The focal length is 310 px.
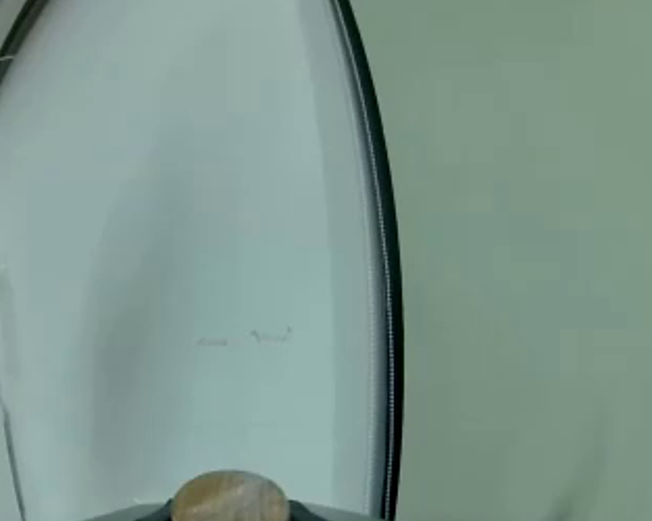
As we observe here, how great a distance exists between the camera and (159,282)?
344 mm

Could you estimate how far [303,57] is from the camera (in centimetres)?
32.2

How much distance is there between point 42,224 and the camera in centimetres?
54.8

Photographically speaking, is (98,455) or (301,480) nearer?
(301,480)

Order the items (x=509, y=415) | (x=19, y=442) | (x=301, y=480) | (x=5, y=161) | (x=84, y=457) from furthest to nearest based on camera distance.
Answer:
1. (x=5, y=161)
2. (x=19, y=442)
3. (x=84, y=457)
4. (x=509, y=415)
5. (x=301, y=480)

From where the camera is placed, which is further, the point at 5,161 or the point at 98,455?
the point at 5,161

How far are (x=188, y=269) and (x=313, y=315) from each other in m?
0.159

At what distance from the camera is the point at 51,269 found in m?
0.493

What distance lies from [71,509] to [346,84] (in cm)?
91.7

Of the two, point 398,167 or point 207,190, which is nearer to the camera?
point 207,190

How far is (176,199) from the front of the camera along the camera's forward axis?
1.172ft

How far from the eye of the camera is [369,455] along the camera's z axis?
0.332m

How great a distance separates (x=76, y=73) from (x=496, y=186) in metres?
0.912

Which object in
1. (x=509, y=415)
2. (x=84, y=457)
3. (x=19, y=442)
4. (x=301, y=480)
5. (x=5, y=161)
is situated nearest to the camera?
(x=301, y=480)

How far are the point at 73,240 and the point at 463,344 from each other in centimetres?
63.2

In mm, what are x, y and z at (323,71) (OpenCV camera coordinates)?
(7, -216, 360)

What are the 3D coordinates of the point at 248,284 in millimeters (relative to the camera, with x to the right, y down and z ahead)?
(-72, 21, 293)

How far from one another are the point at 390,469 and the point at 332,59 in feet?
1.728

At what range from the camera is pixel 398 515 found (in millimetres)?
325

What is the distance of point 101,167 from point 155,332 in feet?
1.086

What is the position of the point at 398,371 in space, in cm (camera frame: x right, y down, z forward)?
(9.4, 13.2, 38.1)

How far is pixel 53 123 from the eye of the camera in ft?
2.039

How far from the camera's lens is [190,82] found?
1.284 ft
